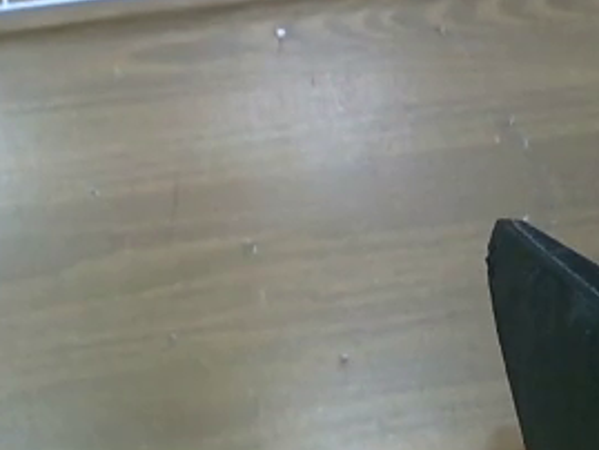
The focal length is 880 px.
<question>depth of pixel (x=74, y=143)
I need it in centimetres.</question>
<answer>The depth is 35.3 centimetres.</answer>
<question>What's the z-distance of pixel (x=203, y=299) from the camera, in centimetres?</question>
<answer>Roughly 36.3 centimetres from the viewpoint.</answer>
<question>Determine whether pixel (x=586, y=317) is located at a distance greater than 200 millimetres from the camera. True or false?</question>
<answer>false</answer>
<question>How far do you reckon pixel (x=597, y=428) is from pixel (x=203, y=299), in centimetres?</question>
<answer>I'd say 26.9 centimetres.</answer>
